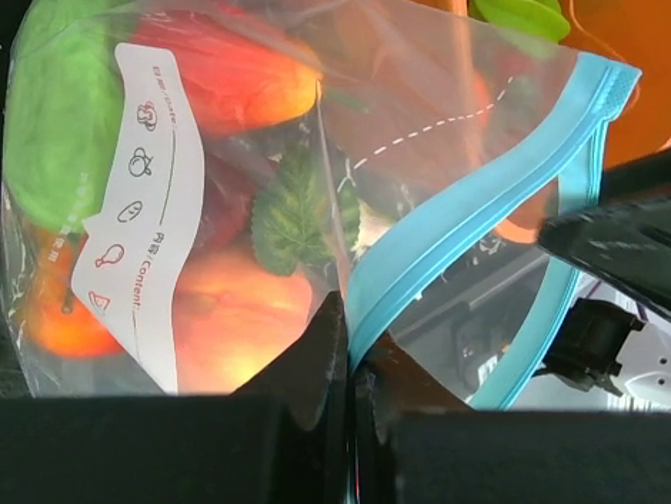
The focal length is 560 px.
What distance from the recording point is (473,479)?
0.032 meters

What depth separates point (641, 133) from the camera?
0.414 metres

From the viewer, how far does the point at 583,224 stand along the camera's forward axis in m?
0.192

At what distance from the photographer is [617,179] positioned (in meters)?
0.215

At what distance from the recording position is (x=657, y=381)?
1.584ft

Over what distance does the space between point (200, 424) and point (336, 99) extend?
22.3cm

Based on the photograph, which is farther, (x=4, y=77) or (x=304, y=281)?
(x=4, y=77)

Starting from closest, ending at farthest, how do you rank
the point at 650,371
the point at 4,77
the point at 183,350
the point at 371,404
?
the point at 371,404 → the point at 183,350 → the point at 4,77 → the point at 650,371

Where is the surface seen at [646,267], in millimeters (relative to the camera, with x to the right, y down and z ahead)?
(109, 6, 189)

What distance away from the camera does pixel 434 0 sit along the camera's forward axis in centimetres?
24.5

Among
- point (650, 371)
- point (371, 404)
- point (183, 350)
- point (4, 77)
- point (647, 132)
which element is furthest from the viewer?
point (650, 371)

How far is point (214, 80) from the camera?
9.10 inches

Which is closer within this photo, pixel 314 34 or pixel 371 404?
pixel 371 404

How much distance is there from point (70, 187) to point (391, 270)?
0.180 meters

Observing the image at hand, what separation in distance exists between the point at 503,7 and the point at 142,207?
0.320 m

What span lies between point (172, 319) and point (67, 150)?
84mm

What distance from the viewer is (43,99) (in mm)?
239

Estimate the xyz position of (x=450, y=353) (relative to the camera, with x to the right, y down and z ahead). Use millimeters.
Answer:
(123, 108, 593)

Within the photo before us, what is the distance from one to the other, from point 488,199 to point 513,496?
9.7 centimetres

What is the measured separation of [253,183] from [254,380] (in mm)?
167

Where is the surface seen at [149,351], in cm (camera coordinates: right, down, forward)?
(-7.5, 4.0, 23.0)

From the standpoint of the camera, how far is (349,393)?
89 millimetres

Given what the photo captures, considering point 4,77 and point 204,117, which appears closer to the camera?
point 204,117
